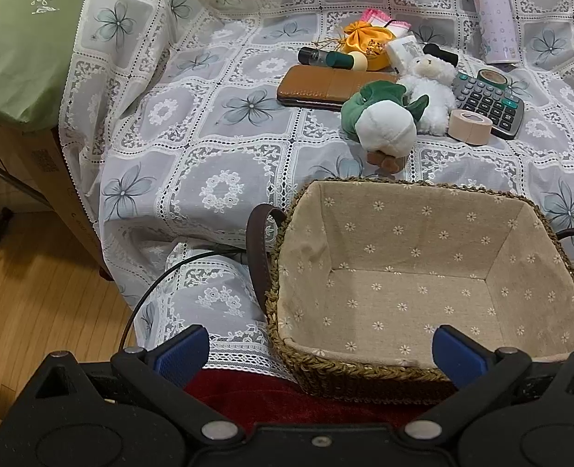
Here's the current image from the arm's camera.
Prompt: Need depth of the cloth-covered worktop located at x=209, y=131 from the camera.
Response: 38.5 centimetres

Prompt: Which is farther from the spot the photo was taken from, pixel x=141, y=320 or pixel x=207, y=308?
Response: pixel x=141, y=320

Prompt: what is distance between the cloth-covered worktop located at x=209, y=131 and pixel x=533, y=150
Response: 38.3 centimetres

Prompt: Quick one: depth of pixel x=567, y=273?
Response: 21.3 centimetres

